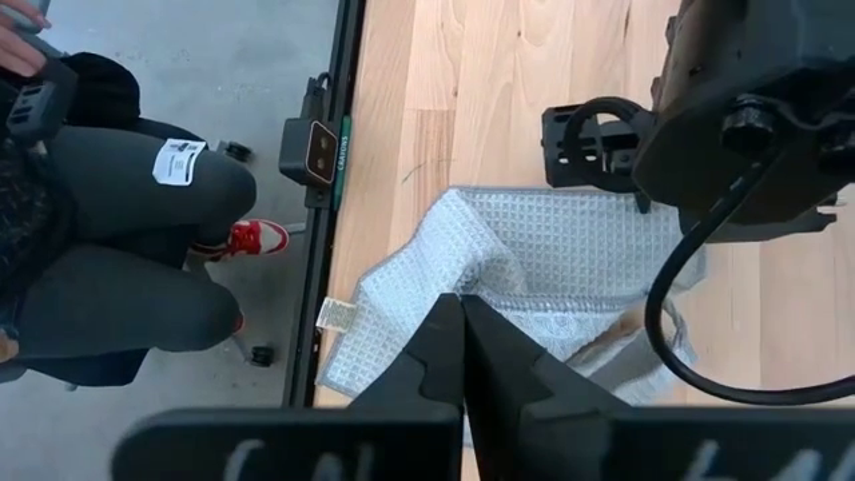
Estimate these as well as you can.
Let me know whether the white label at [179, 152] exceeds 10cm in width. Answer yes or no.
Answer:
no
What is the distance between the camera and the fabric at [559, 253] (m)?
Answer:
I'd estimate 0.332m.
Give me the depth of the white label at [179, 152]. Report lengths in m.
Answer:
About 0.784m.
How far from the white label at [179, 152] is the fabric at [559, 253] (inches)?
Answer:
Around 28.8in, point to point.
